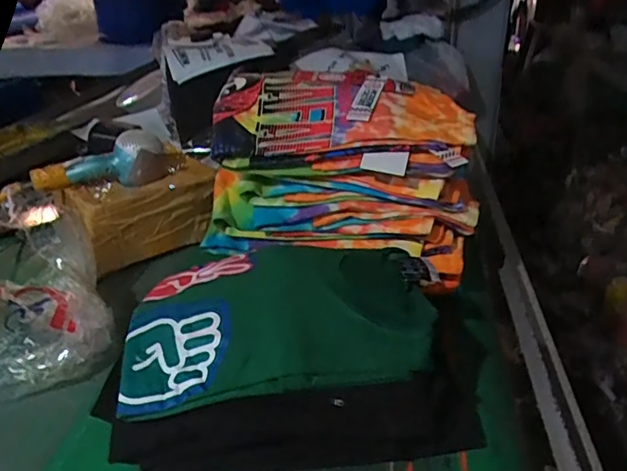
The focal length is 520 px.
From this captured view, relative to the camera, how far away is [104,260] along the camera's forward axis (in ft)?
2.425

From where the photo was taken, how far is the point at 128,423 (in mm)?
435

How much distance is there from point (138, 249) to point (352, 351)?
1.492ft

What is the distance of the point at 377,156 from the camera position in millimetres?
579

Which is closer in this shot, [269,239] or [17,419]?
[17,419]

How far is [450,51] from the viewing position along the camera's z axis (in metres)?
1.252

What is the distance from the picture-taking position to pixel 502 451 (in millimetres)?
464

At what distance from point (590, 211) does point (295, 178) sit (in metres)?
1.980

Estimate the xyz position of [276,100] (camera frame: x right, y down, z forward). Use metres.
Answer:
(-0.045, -0.160, 0.621)

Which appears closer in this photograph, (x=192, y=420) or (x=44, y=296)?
(x=192, y=420)

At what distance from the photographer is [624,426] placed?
4.989 feet

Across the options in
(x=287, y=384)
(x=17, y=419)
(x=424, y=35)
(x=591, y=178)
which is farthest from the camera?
(x=591, y=178)

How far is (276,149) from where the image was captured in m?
0.583

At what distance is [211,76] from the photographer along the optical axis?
41.85 inches

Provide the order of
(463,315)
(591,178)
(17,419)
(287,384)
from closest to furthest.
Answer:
1. (287,384)
2. (17,419)
3. (463,315)
4. (591,178)

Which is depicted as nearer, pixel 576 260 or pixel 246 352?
pixel 246 352

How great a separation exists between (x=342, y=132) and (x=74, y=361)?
1.279 ft

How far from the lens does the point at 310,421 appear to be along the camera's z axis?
43.7cm

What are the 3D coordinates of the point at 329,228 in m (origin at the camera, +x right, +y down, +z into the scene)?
(0.019, -0.008, 0.618)

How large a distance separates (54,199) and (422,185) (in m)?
0.532

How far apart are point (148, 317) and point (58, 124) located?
1172 millimetres

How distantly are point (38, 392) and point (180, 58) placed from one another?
0.779 m

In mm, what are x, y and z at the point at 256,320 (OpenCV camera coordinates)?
(-51, 77, 471)
